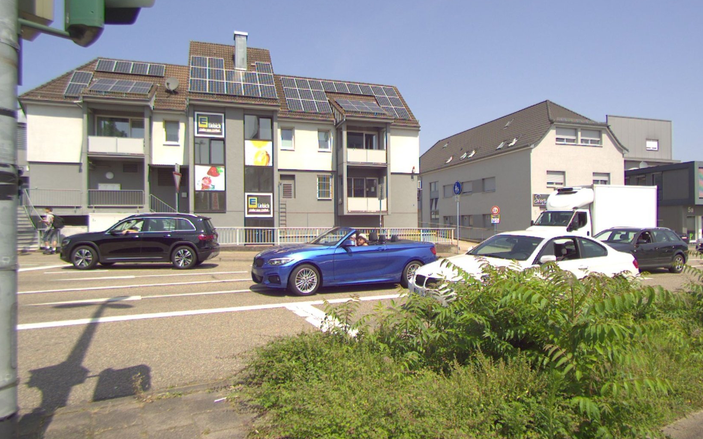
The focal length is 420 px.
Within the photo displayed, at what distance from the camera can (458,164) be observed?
4314cm

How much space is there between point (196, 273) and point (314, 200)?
57.9 feet

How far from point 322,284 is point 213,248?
552 centimetres

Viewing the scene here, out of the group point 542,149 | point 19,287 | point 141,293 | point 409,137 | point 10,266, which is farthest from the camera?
point 542,149

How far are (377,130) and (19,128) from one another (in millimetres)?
23421

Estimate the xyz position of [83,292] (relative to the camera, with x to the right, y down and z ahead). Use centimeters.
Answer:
(-505, 131, 784)

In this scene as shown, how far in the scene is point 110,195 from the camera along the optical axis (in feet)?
79.9

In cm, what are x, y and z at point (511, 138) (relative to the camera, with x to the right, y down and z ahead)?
(1412, -686, 3760)

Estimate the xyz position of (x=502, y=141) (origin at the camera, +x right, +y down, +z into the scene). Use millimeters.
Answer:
(13499, -6691, 38205)

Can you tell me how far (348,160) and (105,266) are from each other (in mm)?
17666

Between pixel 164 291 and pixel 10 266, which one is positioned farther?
pixel 10 266

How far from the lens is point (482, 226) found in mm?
39449

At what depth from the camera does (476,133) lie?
4549 cm

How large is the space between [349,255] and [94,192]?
70.3ft

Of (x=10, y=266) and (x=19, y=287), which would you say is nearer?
(x=19, y=287)

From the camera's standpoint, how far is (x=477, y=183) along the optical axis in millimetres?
40106

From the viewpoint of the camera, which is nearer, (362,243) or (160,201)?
(362,243)

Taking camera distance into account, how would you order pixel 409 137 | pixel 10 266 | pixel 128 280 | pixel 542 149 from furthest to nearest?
pixel 542 149 → pixel 409 137 → pixel 10 266 → pixel 128 280

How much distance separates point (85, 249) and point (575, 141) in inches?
1413

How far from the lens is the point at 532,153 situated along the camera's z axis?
34.1 metres

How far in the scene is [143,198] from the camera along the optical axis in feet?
77.3

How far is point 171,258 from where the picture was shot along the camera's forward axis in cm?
1273

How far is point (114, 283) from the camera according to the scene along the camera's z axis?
9.20 metres
